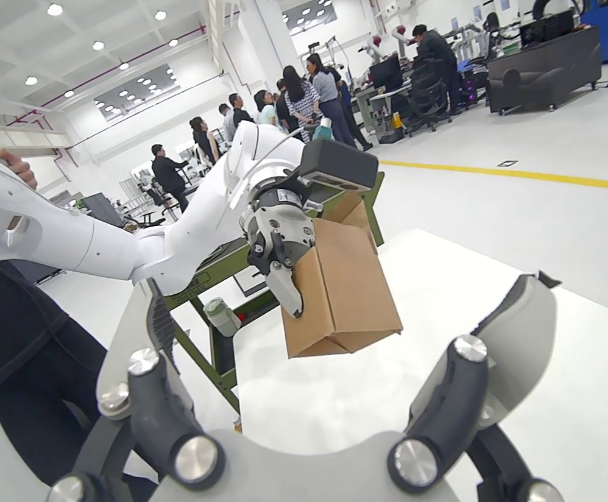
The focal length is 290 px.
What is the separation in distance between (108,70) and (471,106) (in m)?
6.492

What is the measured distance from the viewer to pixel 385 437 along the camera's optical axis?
0.195 feet

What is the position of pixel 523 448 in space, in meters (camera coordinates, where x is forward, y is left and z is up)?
(0.307, -0.257, -0.232)

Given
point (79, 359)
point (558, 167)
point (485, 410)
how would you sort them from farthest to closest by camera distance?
point (558, 167), point (79, 359), point (485, 410)

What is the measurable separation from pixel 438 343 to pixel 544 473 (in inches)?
8.74

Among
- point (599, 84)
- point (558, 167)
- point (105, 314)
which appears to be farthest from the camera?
point (599, 84)

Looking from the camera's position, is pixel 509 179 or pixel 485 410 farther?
pixel 509 179

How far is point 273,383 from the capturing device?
0.583m

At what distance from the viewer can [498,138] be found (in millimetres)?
2946

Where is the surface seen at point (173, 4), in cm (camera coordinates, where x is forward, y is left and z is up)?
(540.8, 243.9, 456.1)

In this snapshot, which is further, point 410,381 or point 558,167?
point 558,167

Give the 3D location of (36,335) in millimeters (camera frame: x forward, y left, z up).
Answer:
(633, 593, -186)

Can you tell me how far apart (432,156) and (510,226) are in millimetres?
1895

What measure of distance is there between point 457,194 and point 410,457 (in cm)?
255.8

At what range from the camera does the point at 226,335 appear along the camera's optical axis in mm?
1122

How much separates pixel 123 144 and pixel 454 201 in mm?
5806

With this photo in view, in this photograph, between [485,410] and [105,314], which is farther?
[105,314]

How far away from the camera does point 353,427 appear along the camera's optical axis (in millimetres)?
427

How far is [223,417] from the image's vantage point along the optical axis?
125.9cm

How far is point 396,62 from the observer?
3.986 metres

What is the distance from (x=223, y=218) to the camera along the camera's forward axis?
434mm

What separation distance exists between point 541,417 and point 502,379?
0.380m

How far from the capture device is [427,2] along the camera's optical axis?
554.4 cm
